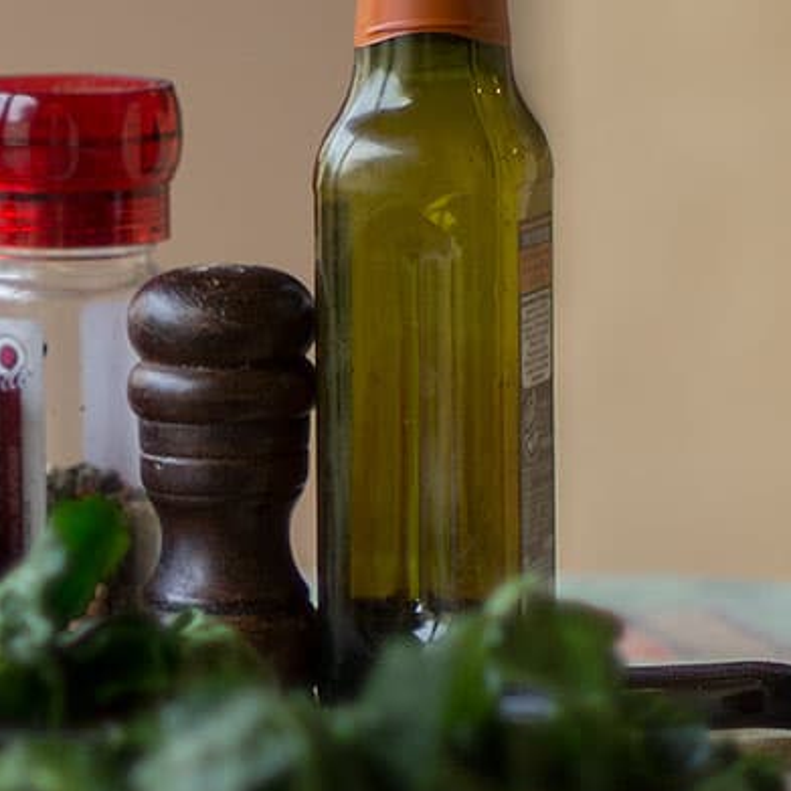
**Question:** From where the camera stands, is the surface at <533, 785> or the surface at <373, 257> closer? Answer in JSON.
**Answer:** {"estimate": "surface at <533, 785>"}

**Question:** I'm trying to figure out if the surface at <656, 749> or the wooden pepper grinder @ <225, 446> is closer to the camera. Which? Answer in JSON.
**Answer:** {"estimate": "surface at <656, 749>"}

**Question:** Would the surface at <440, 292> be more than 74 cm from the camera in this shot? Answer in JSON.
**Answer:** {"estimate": true}

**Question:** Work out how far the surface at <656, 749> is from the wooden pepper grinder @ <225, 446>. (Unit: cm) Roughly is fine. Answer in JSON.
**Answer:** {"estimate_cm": 20}

